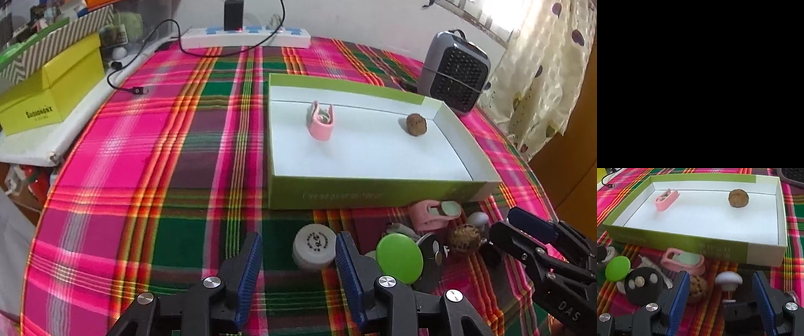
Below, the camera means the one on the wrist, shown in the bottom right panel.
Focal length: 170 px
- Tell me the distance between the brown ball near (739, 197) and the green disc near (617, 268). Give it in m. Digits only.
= 0.183
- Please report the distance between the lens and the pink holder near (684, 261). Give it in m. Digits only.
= 0.165
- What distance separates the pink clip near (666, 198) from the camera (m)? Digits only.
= 0.254
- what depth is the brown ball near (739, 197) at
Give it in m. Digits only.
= 0.221
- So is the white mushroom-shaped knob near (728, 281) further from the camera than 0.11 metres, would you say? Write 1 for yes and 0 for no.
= 1
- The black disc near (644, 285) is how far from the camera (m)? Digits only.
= 0.160
